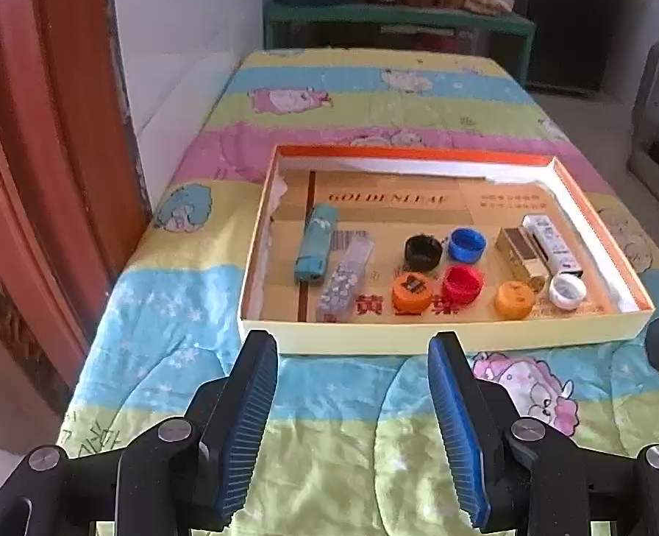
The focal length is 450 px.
**Question:** which one is more distant pixel (627, 35) or pixel (523, 133)
a: pixel (523, 133) b: pixel (627, 35)
**Answer:** b

**Question:** Say which is more distant from the camera: pixel (543, 288) or pixel (237, 207).
a: pixel (543, 288) b: pixel (237, 207)
**Answer:** b

**Question:** how far away is pixel (498, 517) from the camera in this shot
a: 67mm b: 40mm
**Answer:** a

**Question:** Which is closest to the camera between pixel (505, 163) and pixel (101, 89)?
a: pixel (505, 163) b: pixel (101, 89)
**Answer:** b

